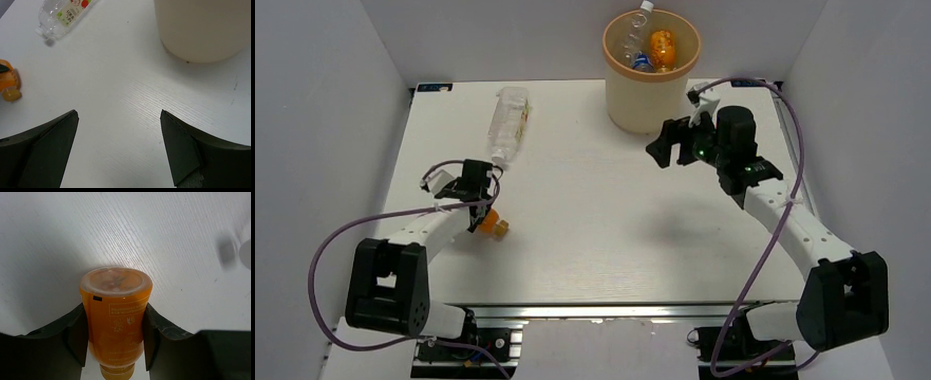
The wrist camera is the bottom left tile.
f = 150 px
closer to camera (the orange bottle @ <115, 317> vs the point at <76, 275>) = orange bottle @ <115, 317>
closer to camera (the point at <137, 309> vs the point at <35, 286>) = point at <137, 309>
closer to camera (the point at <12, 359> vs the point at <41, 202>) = point at <12, 359>
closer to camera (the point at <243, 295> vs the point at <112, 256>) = point at <112, 256>
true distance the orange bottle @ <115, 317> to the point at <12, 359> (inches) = 2.8
